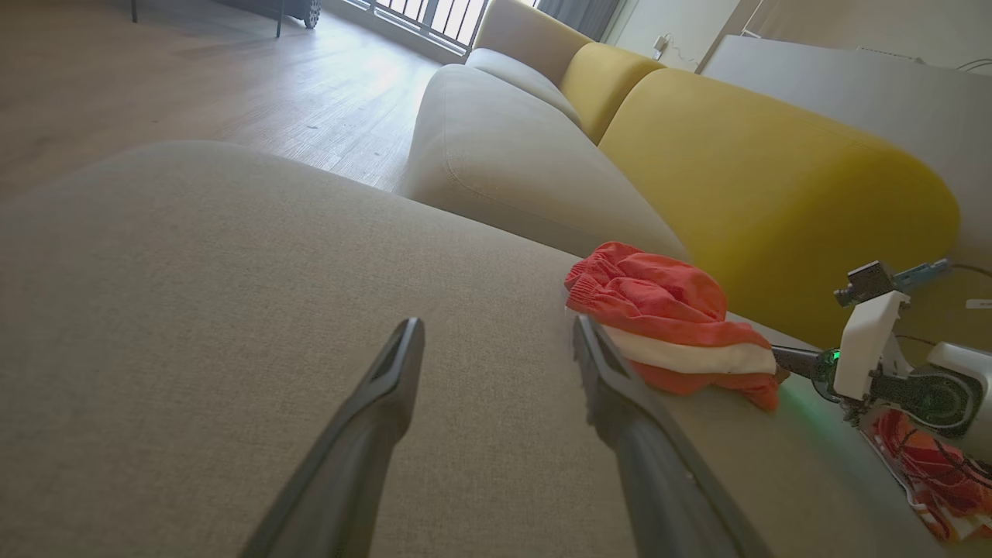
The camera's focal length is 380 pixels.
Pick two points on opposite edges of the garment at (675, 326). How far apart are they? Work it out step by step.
Real size ≈ 19.2 cm
Opposite edges: (596, 250), (757, 405)
Size in the image = √((757 - 596)² + (405 - 250)²) = 223 px
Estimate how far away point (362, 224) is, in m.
0.32
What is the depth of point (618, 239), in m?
0.66
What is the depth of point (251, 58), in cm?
140.6
